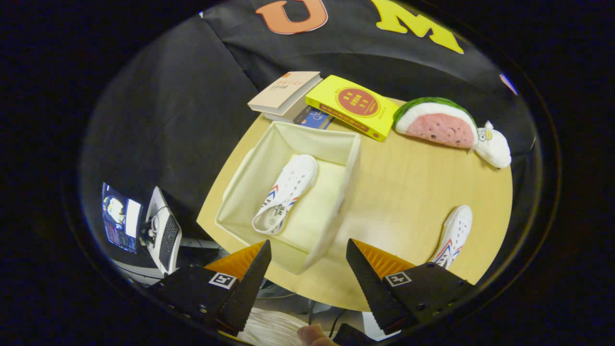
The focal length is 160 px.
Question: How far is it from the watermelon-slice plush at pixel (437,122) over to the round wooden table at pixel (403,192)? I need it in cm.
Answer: 24.9 cm

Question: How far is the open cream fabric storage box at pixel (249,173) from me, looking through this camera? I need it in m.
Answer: 0.302 m

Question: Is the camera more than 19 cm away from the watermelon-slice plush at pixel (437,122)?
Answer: yes

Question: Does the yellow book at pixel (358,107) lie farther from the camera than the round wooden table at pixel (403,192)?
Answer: yes

